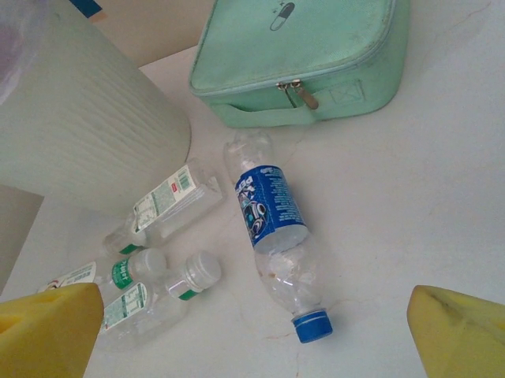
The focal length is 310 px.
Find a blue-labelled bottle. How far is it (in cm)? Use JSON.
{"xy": [285, 247], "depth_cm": 28.4}
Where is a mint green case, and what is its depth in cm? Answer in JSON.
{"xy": [278, 62], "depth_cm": 33.7}
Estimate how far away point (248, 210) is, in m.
0.32
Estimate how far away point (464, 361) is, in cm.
7.1
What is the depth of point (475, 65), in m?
0.31
